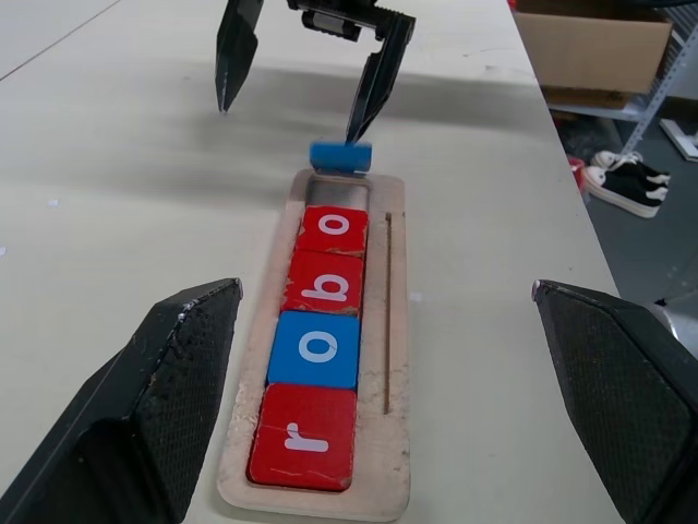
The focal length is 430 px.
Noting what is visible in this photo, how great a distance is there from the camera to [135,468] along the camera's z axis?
0.060 m

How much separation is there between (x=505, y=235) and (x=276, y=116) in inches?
6.48

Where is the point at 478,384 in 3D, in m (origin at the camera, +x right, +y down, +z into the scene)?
(0.048, 0.045, 0.160)

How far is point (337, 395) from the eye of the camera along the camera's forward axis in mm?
144

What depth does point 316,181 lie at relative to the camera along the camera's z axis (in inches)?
9.19

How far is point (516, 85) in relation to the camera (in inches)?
13.01

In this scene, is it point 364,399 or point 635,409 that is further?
point 364,399

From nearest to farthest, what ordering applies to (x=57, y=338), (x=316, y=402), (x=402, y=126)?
1. (x=316, y=402)
2. (x=57, y=338)
3. (x=402, y=126)

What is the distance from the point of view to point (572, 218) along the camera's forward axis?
0.225 m

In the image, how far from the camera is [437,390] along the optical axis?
0.158m

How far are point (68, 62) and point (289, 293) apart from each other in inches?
10.99

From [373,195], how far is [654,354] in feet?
0.568

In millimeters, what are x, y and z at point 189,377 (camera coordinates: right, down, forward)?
(-27, 19, 73)

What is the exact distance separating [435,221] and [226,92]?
13.4 centimetres

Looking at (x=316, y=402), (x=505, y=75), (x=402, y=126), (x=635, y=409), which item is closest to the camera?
(x=635, y=409)

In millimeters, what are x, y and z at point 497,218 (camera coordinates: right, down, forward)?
(77, -23, 223)

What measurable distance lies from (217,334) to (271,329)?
0.261 ft

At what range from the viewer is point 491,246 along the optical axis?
21.0 cm

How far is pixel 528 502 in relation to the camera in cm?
13.3

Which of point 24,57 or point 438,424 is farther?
point 24,57

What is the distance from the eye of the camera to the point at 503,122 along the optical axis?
291mm

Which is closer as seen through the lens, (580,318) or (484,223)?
(580,318)

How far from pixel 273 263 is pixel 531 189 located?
0.151 meters
